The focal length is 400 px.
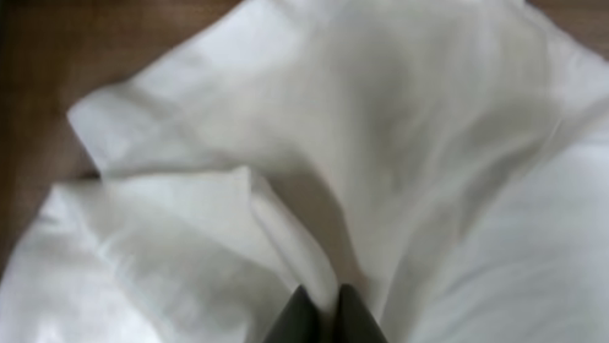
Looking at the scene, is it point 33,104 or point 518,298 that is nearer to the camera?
point 33,104

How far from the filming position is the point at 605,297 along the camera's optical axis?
19.1 centimetres

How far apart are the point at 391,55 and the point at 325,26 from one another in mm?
29

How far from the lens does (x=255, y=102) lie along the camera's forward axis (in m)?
0.150

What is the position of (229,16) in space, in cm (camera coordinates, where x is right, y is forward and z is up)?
(-2.7, 14.4, 5.6)

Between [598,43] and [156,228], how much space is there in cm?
20.2

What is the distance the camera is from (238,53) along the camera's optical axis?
14.6 cm

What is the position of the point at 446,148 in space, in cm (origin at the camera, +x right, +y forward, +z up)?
(6.0, 16.3, 1.0)

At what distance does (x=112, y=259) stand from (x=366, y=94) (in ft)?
0.366

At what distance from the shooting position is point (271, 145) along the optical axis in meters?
0.152

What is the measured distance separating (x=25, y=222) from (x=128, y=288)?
0.044m

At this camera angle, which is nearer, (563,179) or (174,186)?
(174,186)

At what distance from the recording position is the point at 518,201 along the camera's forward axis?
0.174 metres

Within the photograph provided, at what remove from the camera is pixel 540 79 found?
0.164 meters

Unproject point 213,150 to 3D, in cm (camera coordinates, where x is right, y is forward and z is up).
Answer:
(-3.3, 15.0, 0.8)

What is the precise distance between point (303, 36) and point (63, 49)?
83 millimetres

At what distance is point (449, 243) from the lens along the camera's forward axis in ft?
0.562

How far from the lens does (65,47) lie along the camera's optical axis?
13.9 centimetres

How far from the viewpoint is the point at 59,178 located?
14.7 centimetres

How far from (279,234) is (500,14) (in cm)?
12.5
